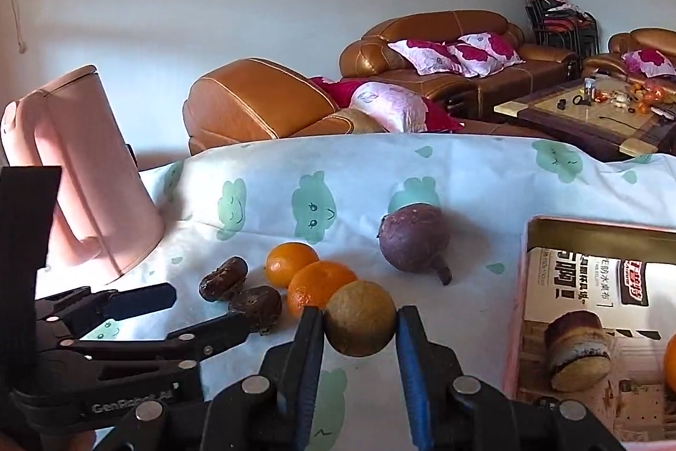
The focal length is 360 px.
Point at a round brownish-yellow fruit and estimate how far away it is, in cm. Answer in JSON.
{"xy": [360, 316], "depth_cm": 11.1}
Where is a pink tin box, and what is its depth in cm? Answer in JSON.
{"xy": [599, 245], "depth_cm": 20.2}
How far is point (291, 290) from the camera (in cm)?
22.0
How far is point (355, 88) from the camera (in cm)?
136.7
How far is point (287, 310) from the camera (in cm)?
24.0
